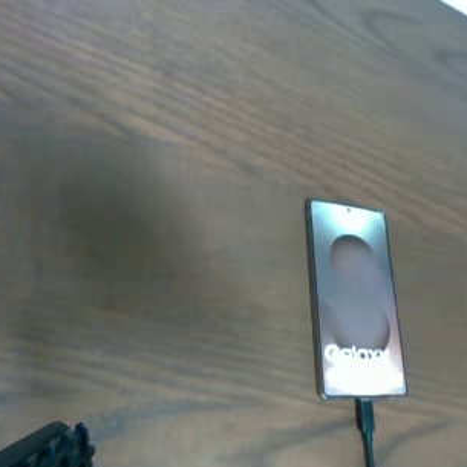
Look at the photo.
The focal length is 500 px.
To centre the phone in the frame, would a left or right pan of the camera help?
right
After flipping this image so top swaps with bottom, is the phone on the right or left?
right
